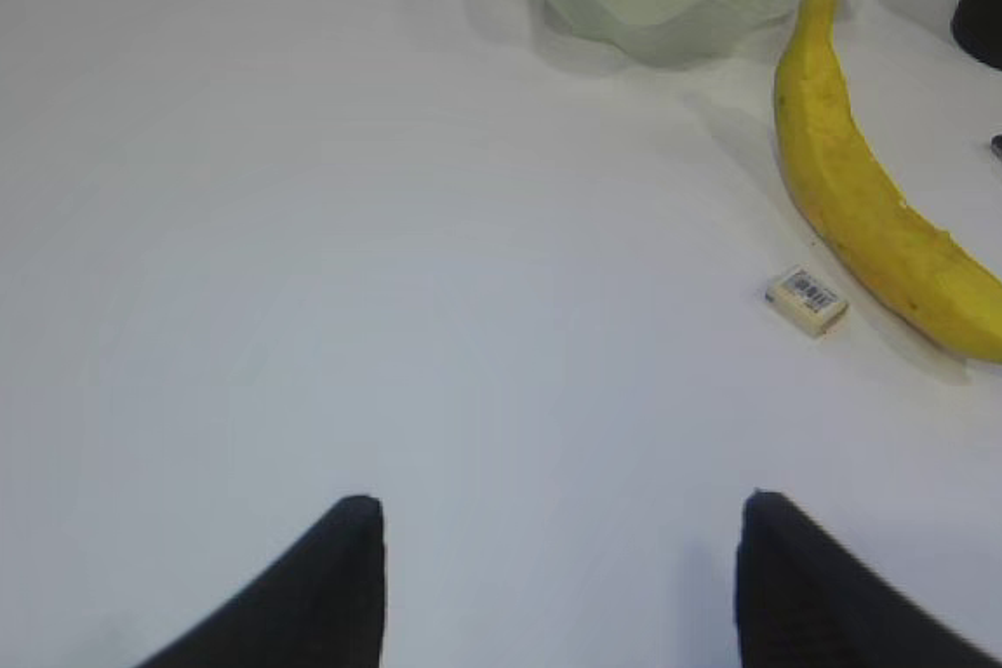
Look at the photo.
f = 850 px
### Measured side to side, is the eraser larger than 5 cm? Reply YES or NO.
NO

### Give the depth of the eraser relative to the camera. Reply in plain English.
The depth is 40.8 cm.

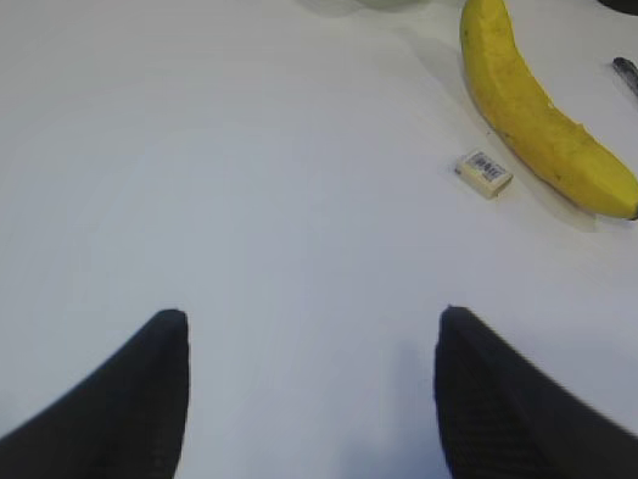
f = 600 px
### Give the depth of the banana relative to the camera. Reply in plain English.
The depth is 39.3 cm.

